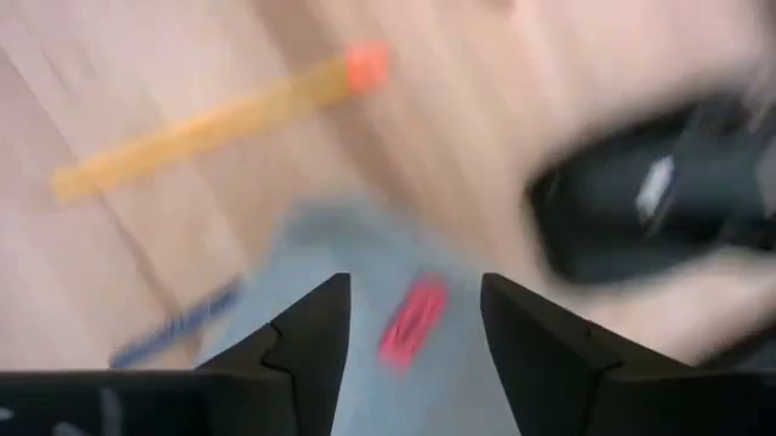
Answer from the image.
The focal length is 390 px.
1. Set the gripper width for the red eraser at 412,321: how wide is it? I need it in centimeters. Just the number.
2.3
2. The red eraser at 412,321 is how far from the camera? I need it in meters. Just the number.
0.227
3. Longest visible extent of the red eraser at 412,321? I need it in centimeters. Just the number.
5.9
